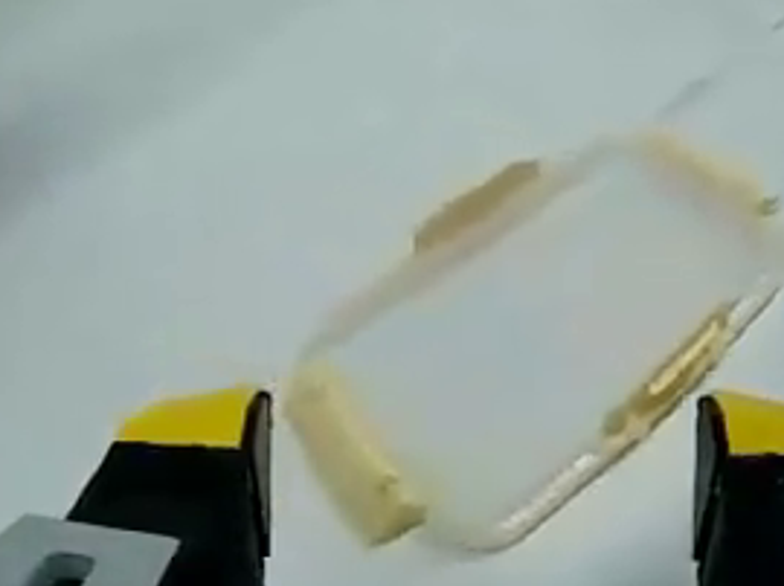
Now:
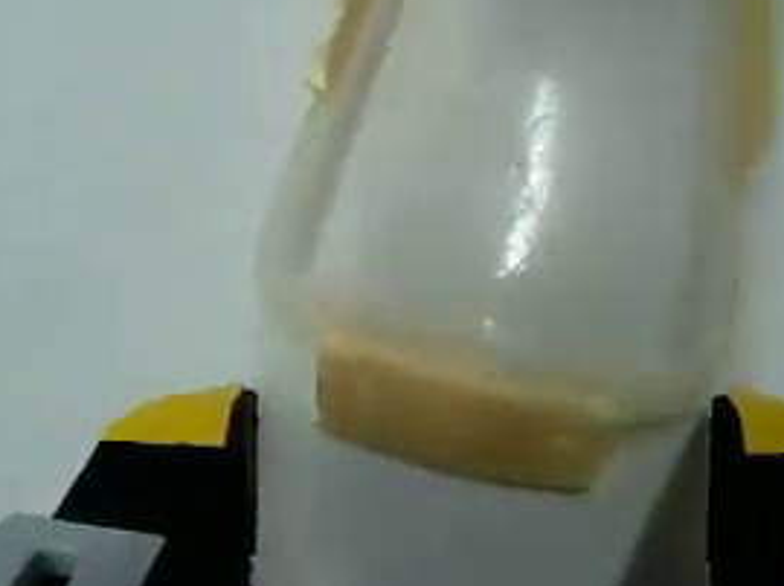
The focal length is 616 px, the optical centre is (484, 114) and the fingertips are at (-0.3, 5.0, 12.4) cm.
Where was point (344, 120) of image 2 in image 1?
[410, 284]
